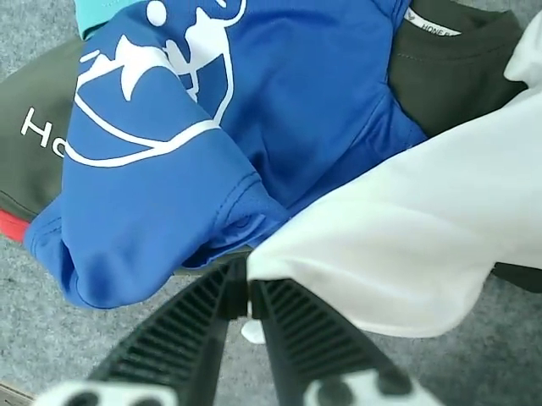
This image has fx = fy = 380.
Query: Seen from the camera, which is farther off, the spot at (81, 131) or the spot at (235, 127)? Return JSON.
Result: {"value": "spot at (235, 127)"}
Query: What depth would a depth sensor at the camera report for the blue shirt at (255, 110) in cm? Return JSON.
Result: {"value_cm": 20.7}
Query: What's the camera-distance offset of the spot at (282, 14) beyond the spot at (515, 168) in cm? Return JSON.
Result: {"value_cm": 5.0}
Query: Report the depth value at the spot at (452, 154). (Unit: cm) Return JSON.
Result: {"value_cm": 15.1}
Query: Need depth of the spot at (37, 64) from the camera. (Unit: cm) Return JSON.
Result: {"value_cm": 23.1}
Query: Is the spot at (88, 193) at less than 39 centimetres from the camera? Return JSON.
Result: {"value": true}
